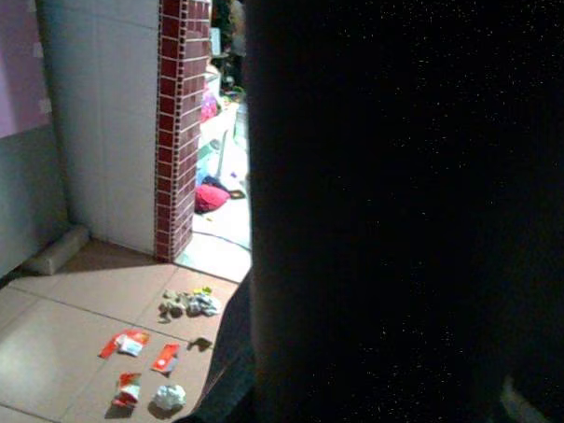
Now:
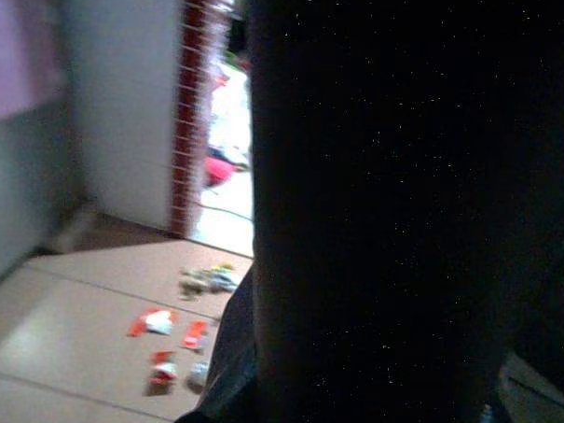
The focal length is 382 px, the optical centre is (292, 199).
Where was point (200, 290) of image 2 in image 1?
[179, 313]
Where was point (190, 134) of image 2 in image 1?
[174, 160]
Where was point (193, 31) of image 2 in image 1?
[172, 62]
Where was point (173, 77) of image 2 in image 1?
[154, 105]
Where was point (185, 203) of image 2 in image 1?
[171, 227]
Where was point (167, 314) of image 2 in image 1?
[141, 336]
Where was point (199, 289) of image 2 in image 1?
[178, 312]
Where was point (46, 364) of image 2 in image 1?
[11, 385]
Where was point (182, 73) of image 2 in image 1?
[163, 101]
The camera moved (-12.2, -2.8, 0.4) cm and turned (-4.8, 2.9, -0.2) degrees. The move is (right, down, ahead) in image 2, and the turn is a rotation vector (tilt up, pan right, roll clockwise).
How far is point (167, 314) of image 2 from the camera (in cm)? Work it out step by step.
Same point in image 1: (141, 336)
Lens distortion: small
With the camera's turn undone = (141, 336) rotated by (4.8, -2.9, 0.2) degrees = (122, 303)
Shift in x = 122 - 167 = -45 px
Pixels from centre = 122 - 292 = -170 px
Depth = (focal length * move right - pixels from centre * move ahead) / shift = (382 * (-12.2) - (-170) * 0.4) / (-45) = (-4660.4 - (-68)) / (-45) = -4592.4 / (-45) = 102.1 cm
